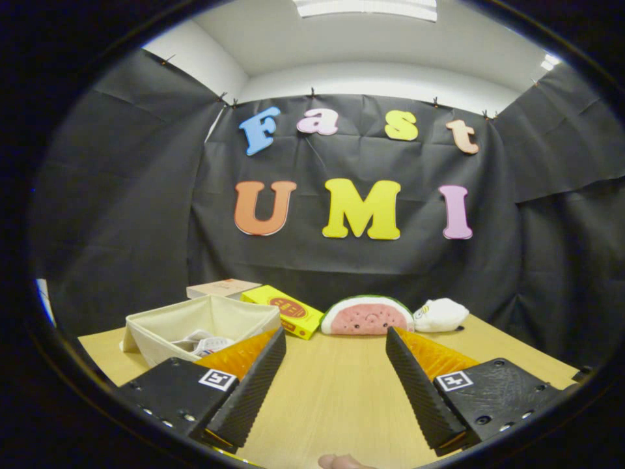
Operator: Estimate depth: pixel (439,176). (Unit: cm) Number only.
Robot: 88
Operator: Does this frame include the watermelon-slice plush? (yes/no)
Robot: yes
Operator: At which pixel can you see a flat pale carton, and how far away, in cm?
Robot: (224,286), 71cm
